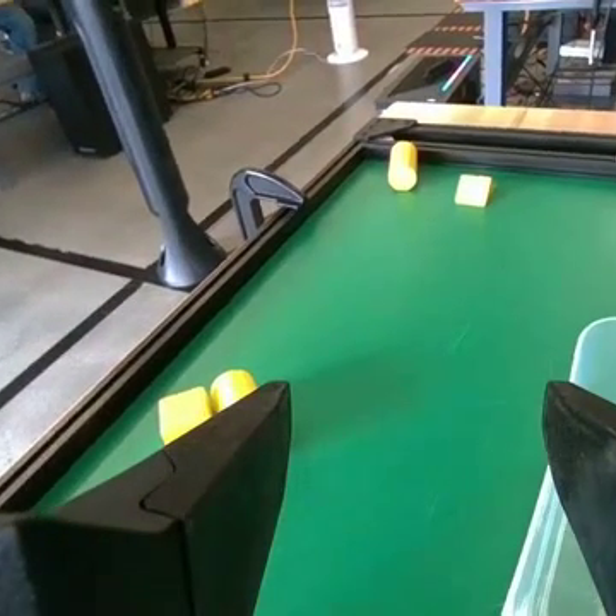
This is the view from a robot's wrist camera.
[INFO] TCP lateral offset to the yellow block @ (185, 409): 12.8 cm to the left.
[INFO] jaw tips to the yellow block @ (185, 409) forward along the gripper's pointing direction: 20.7 cm.
